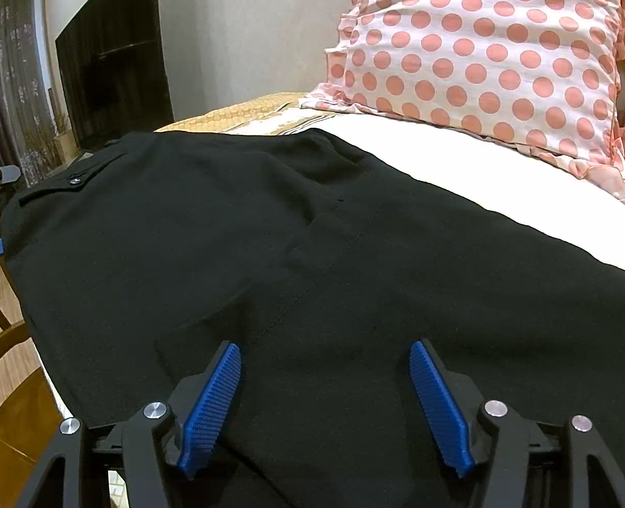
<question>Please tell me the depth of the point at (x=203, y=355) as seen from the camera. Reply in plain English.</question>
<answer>About 124 mm.</answer>
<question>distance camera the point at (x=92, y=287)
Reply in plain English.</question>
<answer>The depth is 159 mm.</answer>
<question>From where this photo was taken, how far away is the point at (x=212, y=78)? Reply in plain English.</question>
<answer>About 789 mm from the camera.</answer>
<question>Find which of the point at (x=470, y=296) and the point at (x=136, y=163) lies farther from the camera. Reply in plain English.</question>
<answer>The point at (x=136, y=163) sits farther back.</answer>
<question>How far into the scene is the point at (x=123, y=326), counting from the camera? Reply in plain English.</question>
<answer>It's roughly 139 mm from the lens.</answer>
